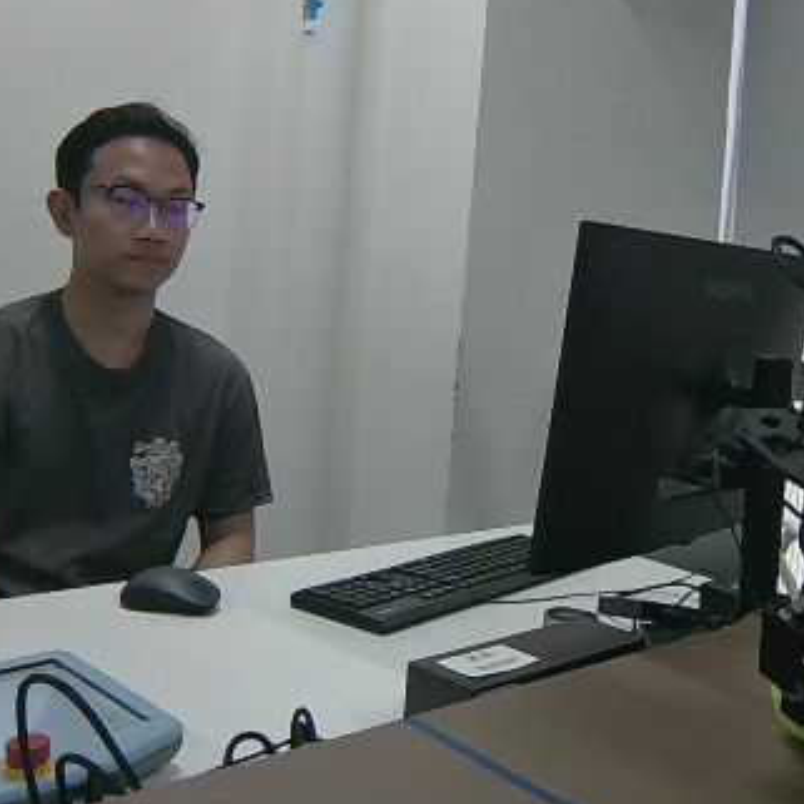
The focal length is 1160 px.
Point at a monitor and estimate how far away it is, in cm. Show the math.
Pixel: (675, 316)
Edge pixels: (650, 552), (698, 240)
Size in the image = √((698 - 650)² + (552 - 240)²) = 316 px
True size ≈ 31.2 cm
Depth = focal length × true size / size in the image = 1160 × 31.2 / 316 = 114.5 cm
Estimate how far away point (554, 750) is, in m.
0.742
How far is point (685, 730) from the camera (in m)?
0.792
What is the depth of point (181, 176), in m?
1.571
